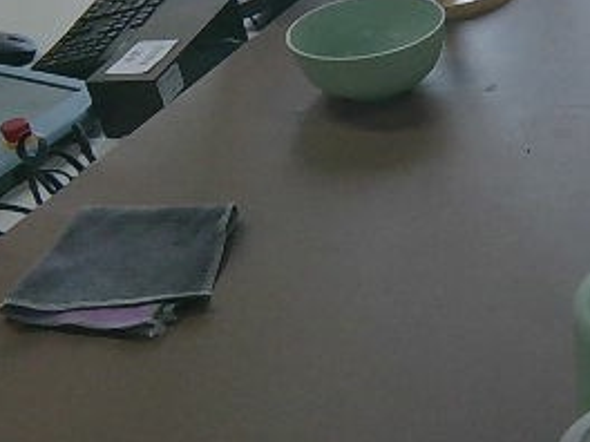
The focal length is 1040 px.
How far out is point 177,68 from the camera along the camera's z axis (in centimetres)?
113.1

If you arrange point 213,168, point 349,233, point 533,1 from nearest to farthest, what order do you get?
point 349,233, point 213,168, point 533,1

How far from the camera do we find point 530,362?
557 millimetres

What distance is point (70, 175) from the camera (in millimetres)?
1042

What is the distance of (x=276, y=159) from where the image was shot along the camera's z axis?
81.1 cm

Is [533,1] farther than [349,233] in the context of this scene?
Yes

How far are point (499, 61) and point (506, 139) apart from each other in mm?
139

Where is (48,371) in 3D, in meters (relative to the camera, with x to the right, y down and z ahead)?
(-0.145, 0.090, 0.650)

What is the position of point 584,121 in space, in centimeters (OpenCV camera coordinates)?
(21.7, -7.5, 76.0)

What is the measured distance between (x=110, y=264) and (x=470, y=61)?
364 mm

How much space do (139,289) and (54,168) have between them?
41.6cm

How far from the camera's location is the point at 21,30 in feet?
4.839

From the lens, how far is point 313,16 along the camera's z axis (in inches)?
35.60

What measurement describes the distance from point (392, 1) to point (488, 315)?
1.308 ft

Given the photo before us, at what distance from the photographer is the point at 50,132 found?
1099 mm

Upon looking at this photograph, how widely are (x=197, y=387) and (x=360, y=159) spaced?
0.249 meters

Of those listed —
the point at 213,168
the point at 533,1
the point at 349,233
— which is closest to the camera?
the point at 349,233

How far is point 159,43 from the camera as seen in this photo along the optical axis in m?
1.176

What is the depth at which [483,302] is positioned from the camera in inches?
24.04

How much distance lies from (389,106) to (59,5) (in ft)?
2.731

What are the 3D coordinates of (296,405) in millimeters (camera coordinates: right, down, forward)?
(1, 100, 573)

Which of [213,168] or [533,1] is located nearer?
[213,168]
